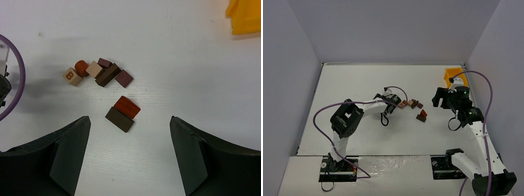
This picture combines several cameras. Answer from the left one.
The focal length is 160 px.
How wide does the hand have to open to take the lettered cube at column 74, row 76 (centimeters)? Approximately 3.9 centimeters.
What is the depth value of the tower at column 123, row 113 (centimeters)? Approximately 34.7 centimeters.
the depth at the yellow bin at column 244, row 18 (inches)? Approximately 11.3 inches.
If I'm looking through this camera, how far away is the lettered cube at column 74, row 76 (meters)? Approximately 0.368 meters.
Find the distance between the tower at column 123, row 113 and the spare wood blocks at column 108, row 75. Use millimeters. Approximately 88 millimeters.
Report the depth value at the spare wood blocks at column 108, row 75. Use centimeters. Approximately 34.9 centimeters.
